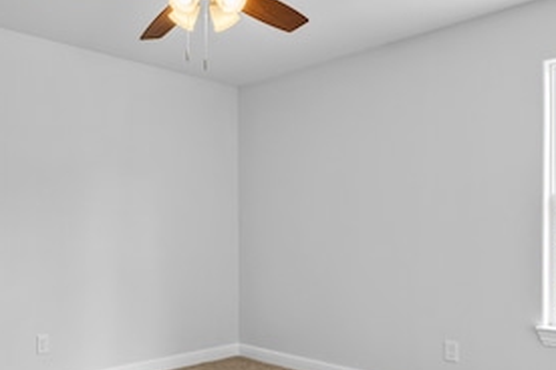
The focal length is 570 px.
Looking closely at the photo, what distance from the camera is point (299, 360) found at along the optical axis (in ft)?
15.2

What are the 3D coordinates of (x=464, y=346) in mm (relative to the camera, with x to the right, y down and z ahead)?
(1152, 1049, 3822)

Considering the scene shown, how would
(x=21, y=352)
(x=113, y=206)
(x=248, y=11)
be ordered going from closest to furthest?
(x=248, y=11) → (x=21, y=352) → (x=113, y=206)

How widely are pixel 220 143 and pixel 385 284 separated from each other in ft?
6.22

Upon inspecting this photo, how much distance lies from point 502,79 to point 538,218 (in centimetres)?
87

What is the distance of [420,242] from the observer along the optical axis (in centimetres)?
407

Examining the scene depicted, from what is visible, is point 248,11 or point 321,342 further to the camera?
point 321,342

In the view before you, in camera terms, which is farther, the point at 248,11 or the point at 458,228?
the point at 458,228

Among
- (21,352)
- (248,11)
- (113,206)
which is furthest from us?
(113,206)

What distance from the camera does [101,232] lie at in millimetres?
4065

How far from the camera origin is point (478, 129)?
3865 mm

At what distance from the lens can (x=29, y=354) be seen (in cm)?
353

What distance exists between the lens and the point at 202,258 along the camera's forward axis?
4.85m

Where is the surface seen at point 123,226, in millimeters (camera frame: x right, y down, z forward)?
(-1208, 324, 4229)

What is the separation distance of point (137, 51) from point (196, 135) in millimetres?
983

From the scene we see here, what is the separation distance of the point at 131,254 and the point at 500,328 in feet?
8.42

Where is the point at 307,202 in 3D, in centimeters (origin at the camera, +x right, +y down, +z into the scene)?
(20, 15, 471)

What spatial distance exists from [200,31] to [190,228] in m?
1.70

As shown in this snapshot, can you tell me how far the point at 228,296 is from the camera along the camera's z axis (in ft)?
16.6

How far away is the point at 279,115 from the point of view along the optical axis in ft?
16.2

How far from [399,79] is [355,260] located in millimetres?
1345

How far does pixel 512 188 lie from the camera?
371 cm
